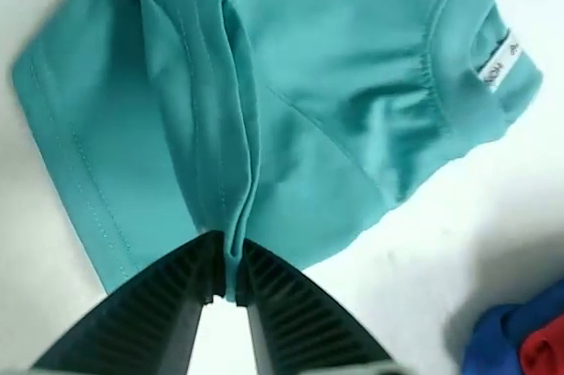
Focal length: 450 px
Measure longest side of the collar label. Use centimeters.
2.4 centimetres
